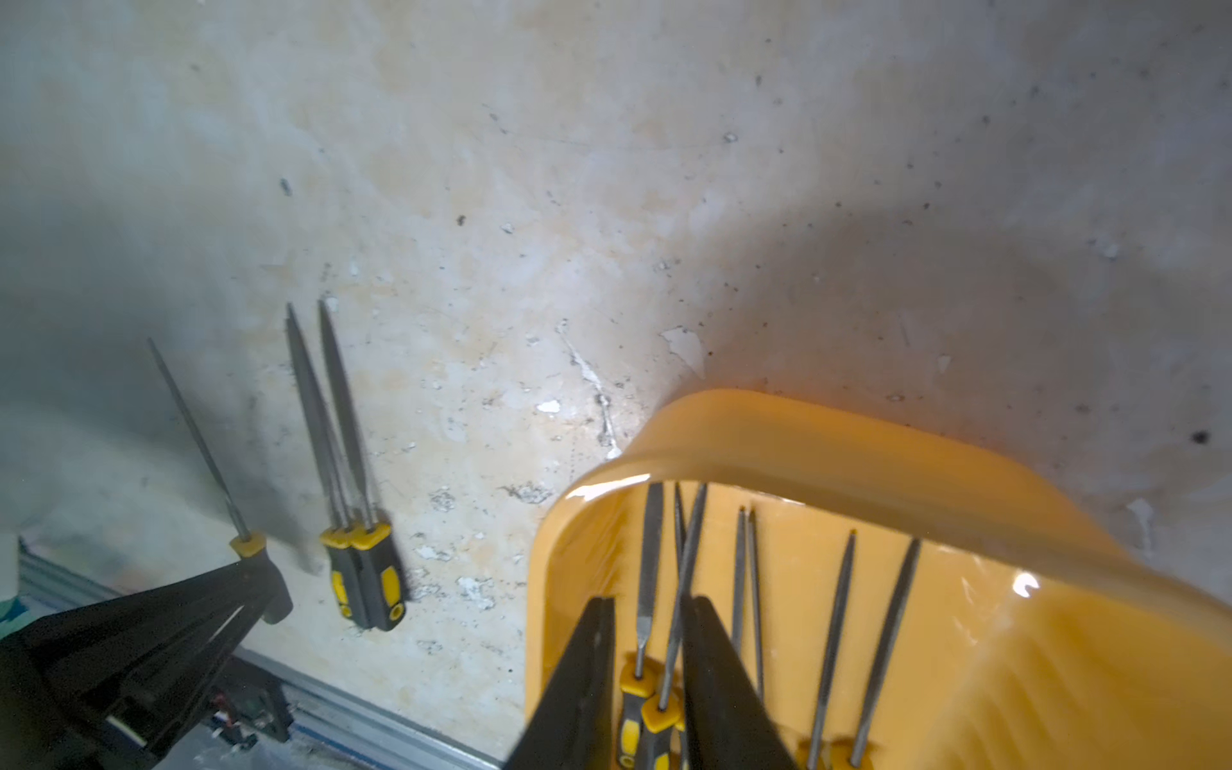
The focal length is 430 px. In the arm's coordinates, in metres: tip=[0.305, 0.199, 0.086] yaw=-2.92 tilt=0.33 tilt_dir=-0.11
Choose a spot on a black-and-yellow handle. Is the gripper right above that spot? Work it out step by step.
Black-and-yellow handle: pixel (382, 591)
Where the gripper would land: (701, 445)
Gap right in the picture ≈ -0.168 m
Gap up in the picture ≈ -0.107 m
Picture right, in the arm's axes = (cos(yaw), sin(yaw)) = (cos(-2.92), sin(-2.92)) = (-0.976, -0.220)
Picture up, in the arm's axes = (-sin(yaw), cos(yaw)) = (0.220, -0.976)
Move = gap right * picture right + gap up * picture up = -0.168 * (-0.976, -0.220) + (-0.107) * (0.220, -0.976) = (0.140, 0.141) m
Target = tip + move = (0.305, 0.199) + (0.140, 0.141) = (0.445, 0.340) m
Distance to move = sqrt(0.140^2 + 0.141^2) = 0.199 m
Lined up (within 0.02 m)? 0.199 >= 0.02, so no
